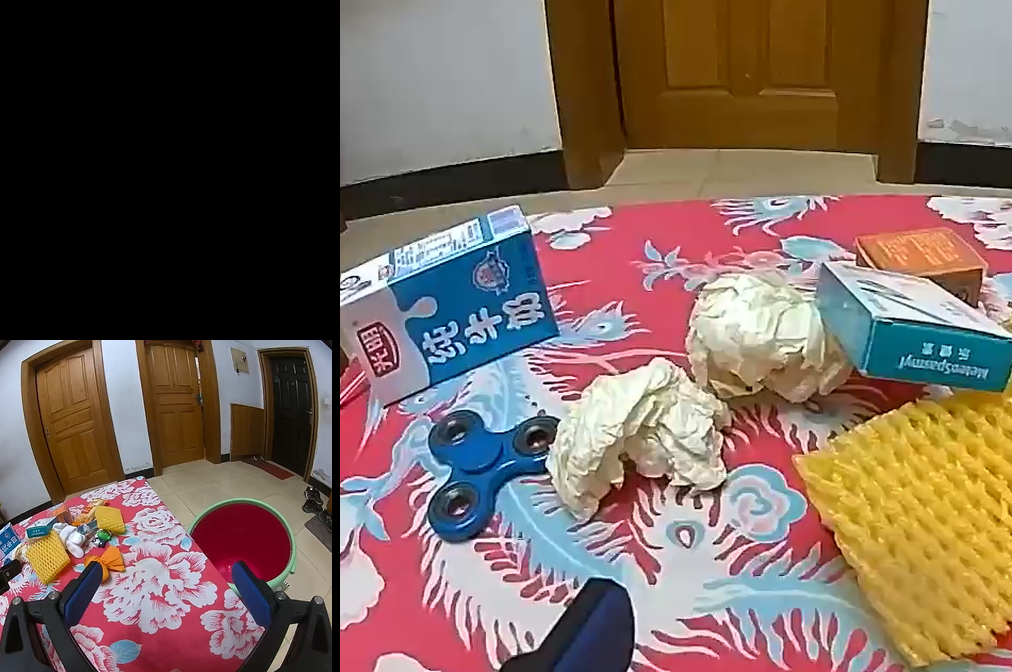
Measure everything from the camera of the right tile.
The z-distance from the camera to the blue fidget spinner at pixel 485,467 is 0.263 metres.
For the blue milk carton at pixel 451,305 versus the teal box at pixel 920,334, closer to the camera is the teal box.
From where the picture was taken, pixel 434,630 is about 0.216 metres away.
